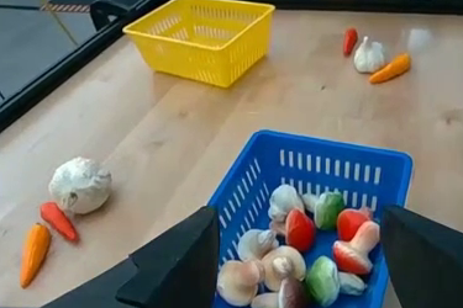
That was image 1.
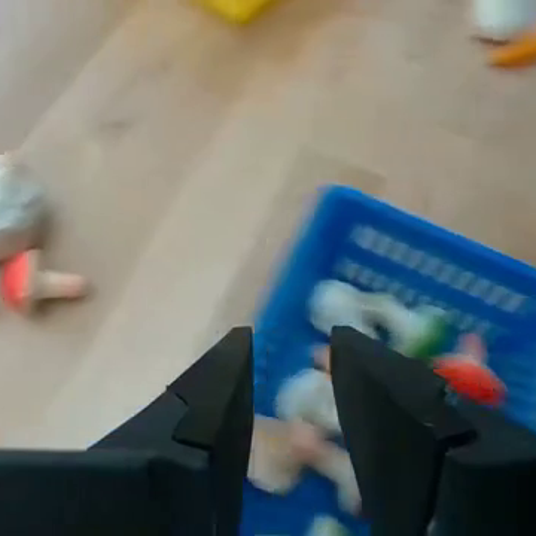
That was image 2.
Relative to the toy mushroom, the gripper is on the right.
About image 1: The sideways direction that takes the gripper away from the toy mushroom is left.
